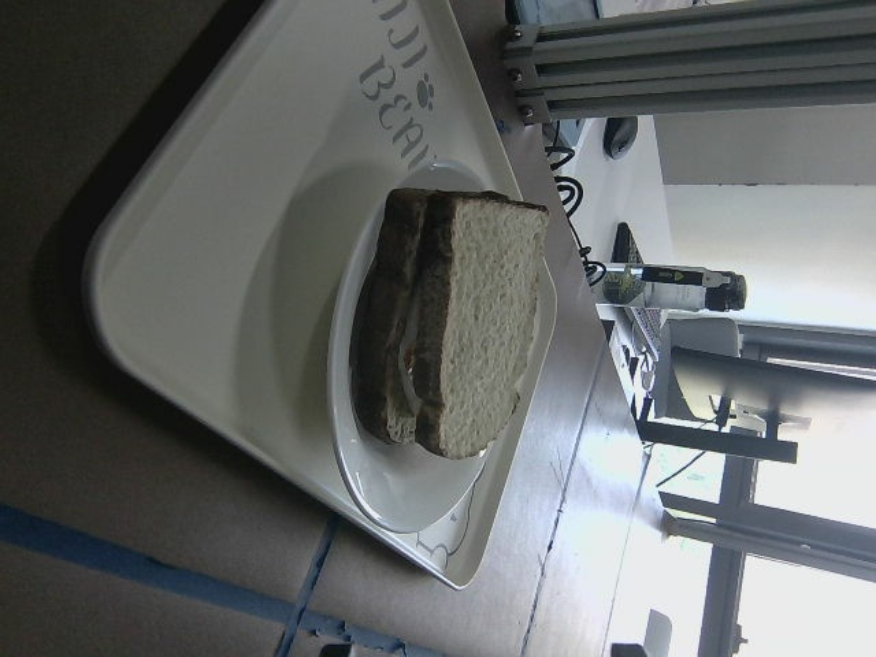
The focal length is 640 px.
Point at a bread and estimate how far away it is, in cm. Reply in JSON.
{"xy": [472, 266], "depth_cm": 32.3}
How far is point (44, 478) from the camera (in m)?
0.21
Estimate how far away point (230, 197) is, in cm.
26.1
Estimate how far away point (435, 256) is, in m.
0.31
